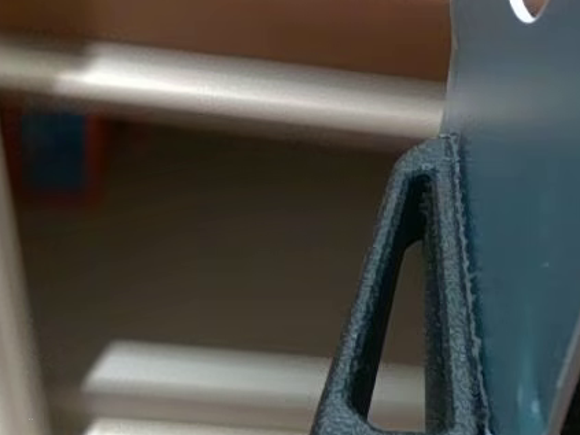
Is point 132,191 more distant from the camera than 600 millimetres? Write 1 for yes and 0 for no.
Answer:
1
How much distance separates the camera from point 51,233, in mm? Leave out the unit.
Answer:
1084
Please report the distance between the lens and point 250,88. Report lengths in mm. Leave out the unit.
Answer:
705
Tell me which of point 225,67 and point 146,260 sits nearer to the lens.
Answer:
point 225,67
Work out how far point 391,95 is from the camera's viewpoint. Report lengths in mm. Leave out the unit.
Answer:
717
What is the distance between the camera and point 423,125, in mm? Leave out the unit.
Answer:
695
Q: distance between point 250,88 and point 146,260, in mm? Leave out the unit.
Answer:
417
